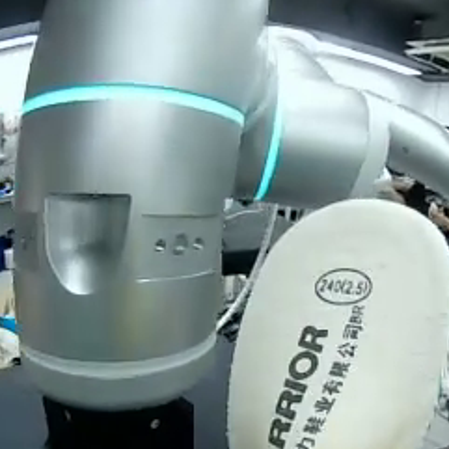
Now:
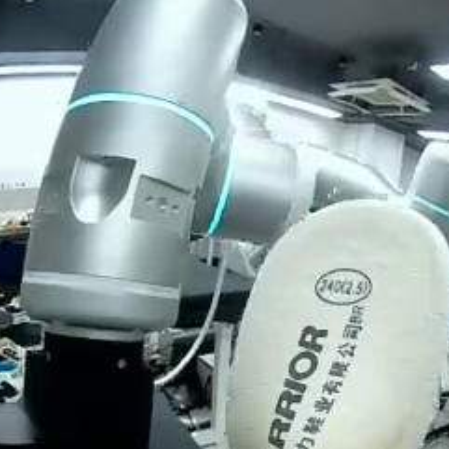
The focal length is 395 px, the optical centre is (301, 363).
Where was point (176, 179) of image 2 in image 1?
moved
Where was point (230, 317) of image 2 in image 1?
hidden
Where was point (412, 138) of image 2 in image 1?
out of view
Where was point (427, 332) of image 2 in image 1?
moved
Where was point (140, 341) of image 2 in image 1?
moved
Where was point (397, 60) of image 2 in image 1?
out of view
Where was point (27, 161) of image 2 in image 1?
hidden
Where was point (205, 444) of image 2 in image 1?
hidden
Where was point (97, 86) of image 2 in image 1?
moved
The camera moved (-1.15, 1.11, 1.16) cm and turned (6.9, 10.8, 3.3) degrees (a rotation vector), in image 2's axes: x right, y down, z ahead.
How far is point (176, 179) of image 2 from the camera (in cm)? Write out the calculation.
Same point in image 1: it moved, so can't triangulate
Depth ≈ 17.6 cm
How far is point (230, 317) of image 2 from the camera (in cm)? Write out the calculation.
Same point in image 1: hidden, so can't triangulate
Depth ≈ 150.5 cm
